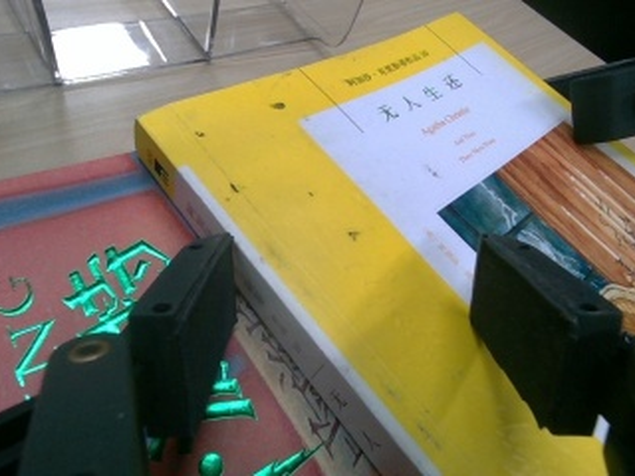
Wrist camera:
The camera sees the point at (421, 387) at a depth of 94 mm.
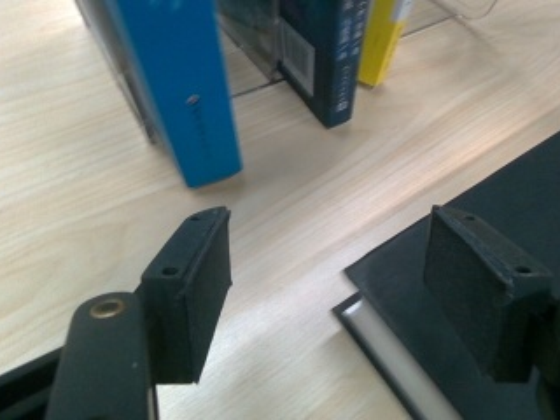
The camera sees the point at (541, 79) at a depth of 244 mm.
